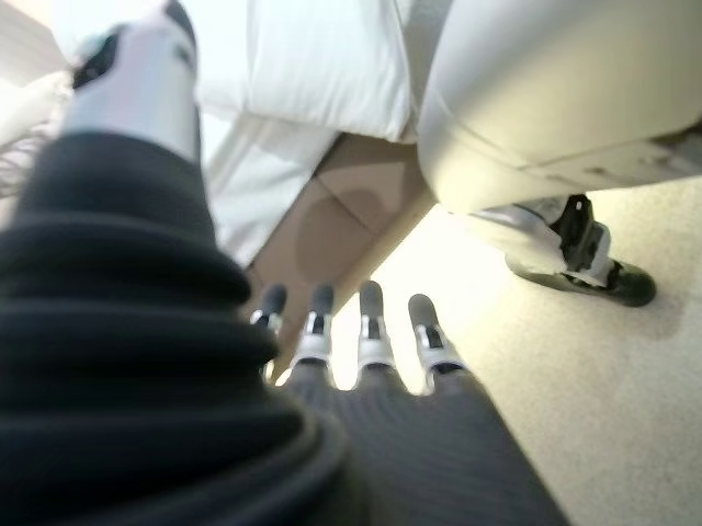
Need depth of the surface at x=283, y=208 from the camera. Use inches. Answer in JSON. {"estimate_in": 21.9}
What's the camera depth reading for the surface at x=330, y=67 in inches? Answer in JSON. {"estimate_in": 13.6}
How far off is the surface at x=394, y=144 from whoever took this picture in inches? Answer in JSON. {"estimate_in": 17.8}
